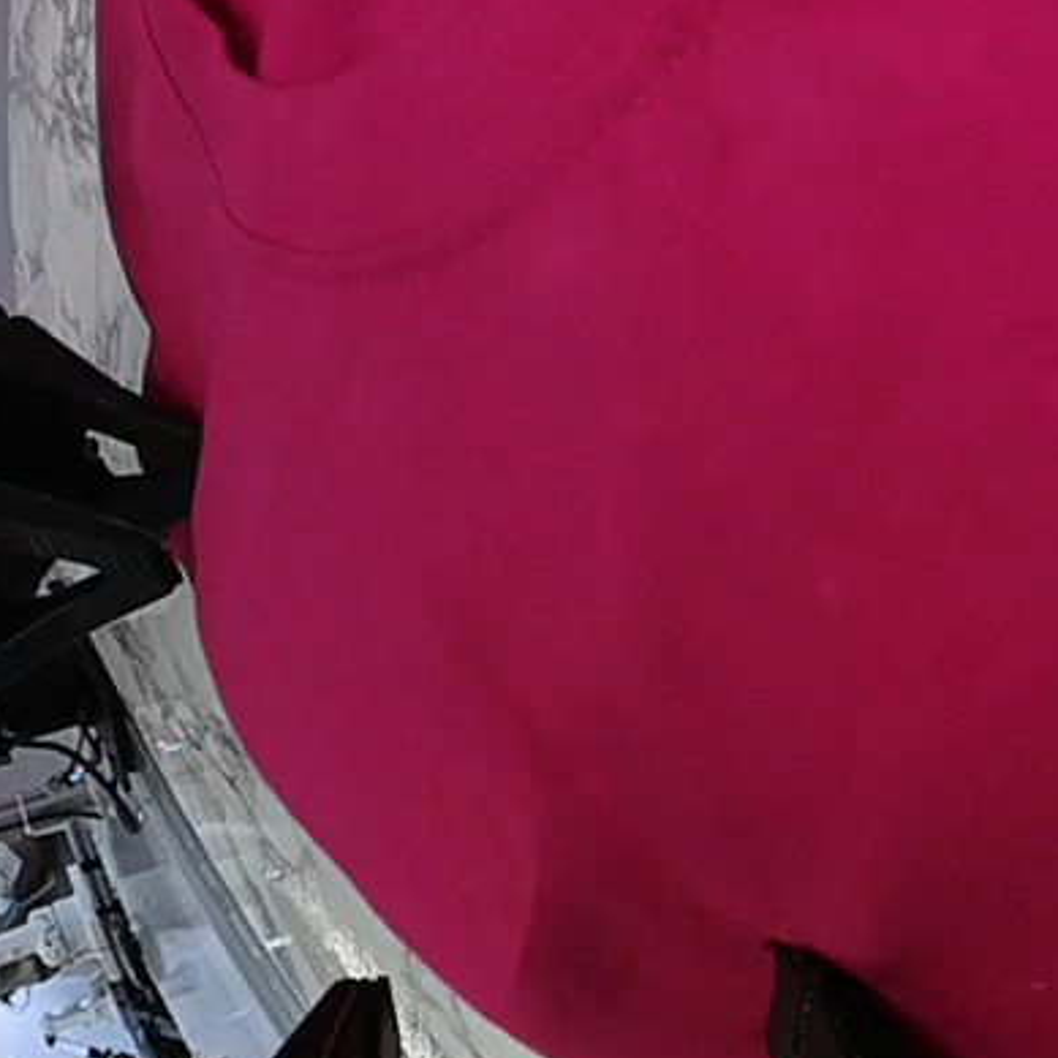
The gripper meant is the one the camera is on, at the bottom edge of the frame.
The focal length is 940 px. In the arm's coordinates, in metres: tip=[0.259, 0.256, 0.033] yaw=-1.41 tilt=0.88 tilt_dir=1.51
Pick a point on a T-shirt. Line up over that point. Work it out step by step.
T-shirt: at (822, 384)
Where the gripper would land: (698, 952)
Offset right in the image ≈ 0.012 m
Offset up in the image ≈ 0.068 m
Image right, in the arm's axes = (cos(yaw), sin(yaw)) = (cos(-1.41), sin(-1.41)) = (0.160, -0.987)
Image up, in the arm's axes = (-sin(yaw), cos(yaw)) = (0.987, 0.160)
Move = offset right × image right + offset up × image up = 0.012 × (0.160, -0.987) + 0.068 × (0.987, 0.160) = (0.069, -0.001) m
Goal = tip + move = (0.259, 0.256) + (0.069, -0.001) = (0.328, 0.255) m
Length of the move = √(0.069² + (-0.001)²) = 0.069 m
Lined up already (within 0.02 m)? 0.069 ≥ 0.02, so no
